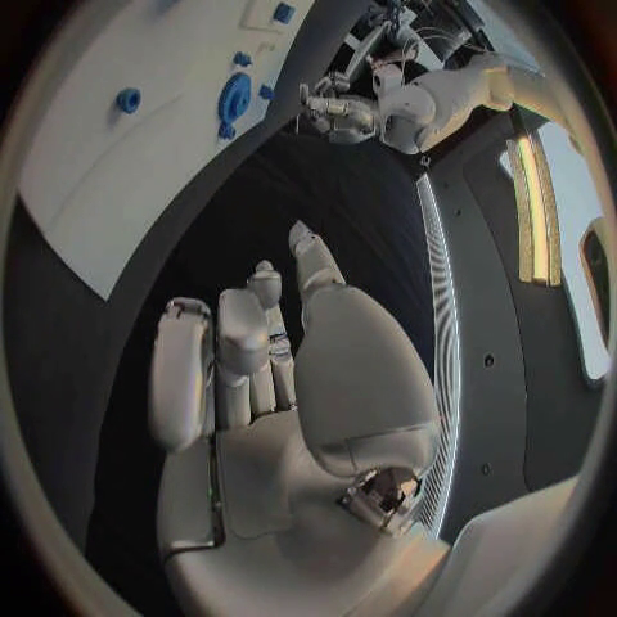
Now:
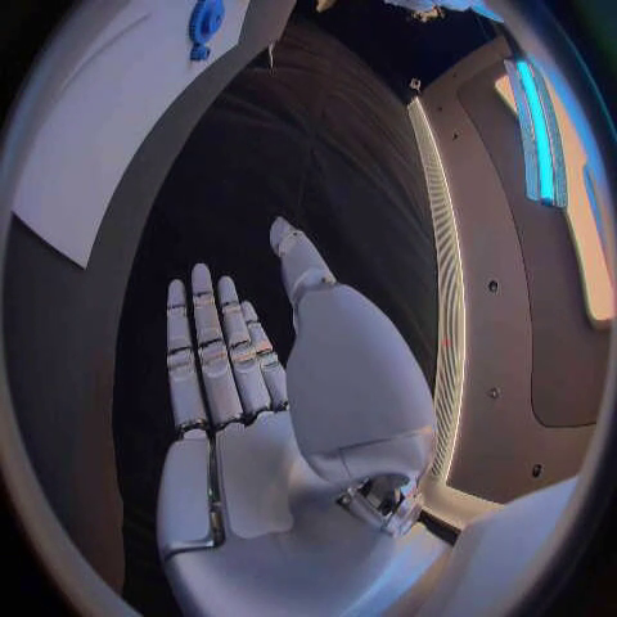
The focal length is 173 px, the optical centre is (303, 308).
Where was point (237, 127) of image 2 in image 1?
[258, 188]
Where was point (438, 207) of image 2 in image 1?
[440, 283]
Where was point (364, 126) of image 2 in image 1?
[374, 202]
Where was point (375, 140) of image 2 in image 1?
[384, 216]
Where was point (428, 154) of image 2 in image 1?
[433, 231]
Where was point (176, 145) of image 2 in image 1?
[200, 207]
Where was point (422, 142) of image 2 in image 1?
[428, 218]
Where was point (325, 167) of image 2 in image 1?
[334, 240]
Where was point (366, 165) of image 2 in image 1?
[373, 240]
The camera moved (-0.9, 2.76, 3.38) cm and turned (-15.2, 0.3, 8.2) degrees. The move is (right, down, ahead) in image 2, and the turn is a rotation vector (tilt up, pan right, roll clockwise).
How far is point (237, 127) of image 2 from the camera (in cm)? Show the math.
Same point in image 1: (258, 188)
Lens distortion: too large to triangulate
Estimated depth ≈ 59.8 cm
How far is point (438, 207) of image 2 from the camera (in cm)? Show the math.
Same point in image 1: (440, 283)
Lens distortion: too large to triangulate
Estimated depth ≈ 130.1 cm
